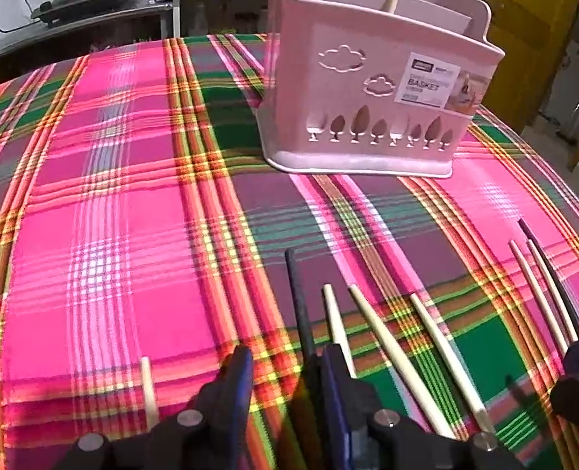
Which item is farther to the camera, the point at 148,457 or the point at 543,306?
the point at 543,306

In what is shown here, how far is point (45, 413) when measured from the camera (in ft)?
0.300

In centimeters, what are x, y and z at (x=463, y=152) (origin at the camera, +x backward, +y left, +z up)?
(-26.6, -15.8, 7.8)

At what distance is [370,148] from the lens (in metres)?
0.210

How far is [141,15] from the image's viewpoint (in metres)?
0.766

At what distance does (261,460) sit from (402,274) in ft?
0.367

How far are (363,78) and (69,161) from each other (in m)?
0.202

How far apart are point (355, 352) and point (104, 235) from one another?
13.8 cm

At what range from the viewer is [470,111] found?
193 mm

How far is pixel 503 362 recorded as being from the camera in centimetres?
13.3

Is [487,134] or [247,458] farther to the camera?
[487,134]

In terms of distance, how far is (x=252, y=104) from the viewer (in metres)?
0.269

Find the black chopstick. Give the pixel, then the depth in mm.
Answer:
(297, 288), 149 mm

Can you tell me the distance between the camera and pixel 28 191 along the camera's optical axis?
0.172m

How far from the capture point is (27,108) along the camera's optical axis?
0.841ft

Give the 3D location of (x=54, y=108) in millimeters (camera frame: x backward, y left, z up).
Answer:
(-252, 232, 134)

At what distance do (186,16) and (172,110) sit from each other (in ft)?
3.752

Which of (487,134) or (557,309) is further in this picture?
(487,134)
